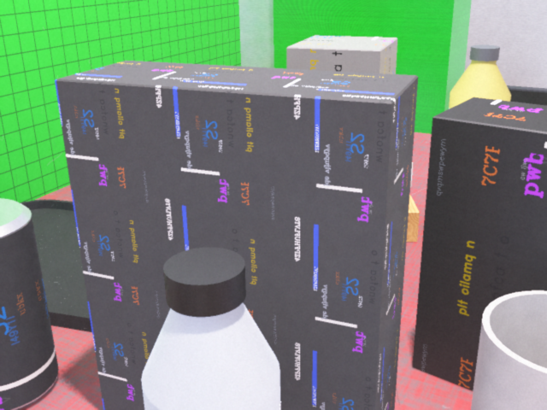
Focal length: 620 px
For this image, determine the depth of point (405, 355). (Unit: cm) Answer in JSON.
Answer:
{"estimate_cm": 43.4}
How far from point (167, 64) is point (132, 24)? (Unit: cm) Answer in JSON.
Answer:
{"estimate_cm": 52.6}
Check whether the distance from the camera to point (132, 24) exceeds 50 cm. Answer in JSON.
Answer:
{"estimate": true}
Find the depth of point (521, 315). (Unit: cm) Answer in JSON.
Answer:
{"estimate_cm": 31.9}
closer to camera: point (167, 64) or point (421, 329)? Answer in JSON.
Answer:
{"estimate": "point (167, 64)"}
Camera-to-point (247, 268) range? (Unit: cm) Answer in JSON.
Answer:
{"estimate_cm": 30.2}
